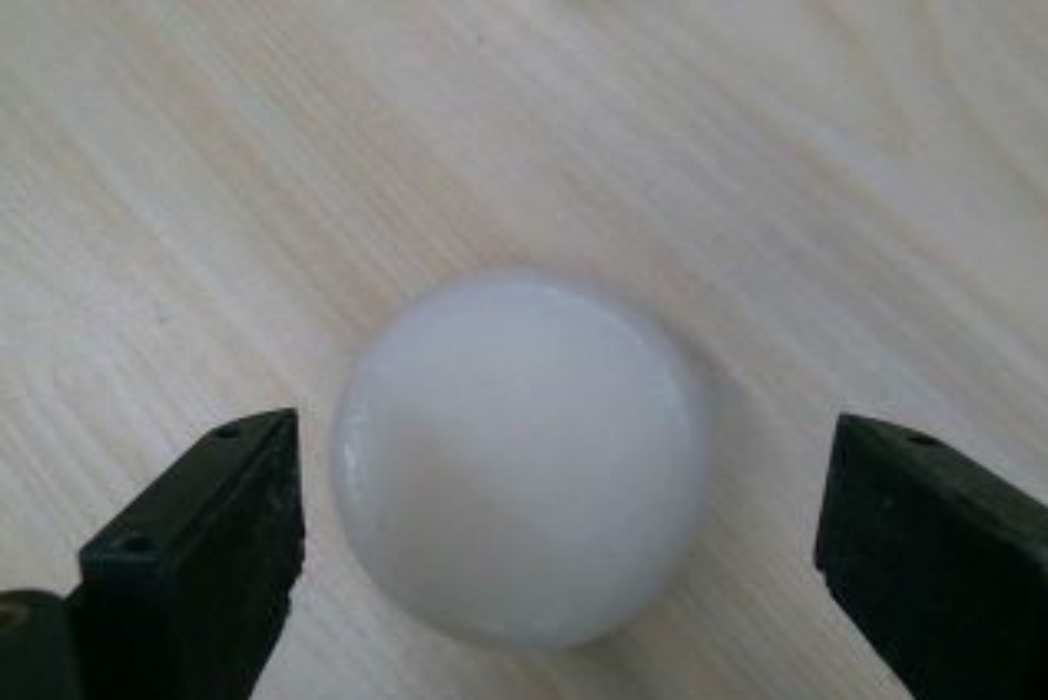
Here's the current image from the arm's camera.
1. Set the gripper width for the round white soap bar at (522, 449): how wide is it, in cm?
6.1 centimeters
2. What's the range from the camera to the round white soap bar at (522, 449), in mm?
116 millimeters
